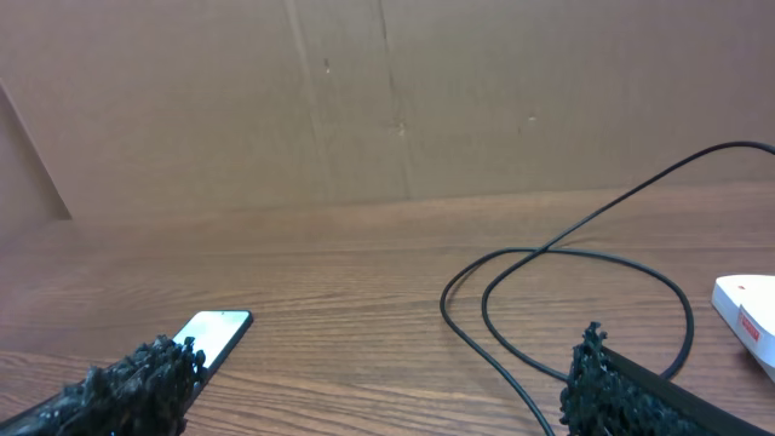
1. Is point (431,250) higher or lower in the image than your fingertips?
higher
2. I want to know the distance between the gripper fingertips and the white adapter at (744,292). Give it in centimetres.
35.8 centimeters
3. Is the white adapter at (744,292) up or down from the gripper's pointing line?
down
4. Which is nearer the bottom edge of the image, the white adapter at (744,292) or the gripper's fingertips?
the gripper's fingertips
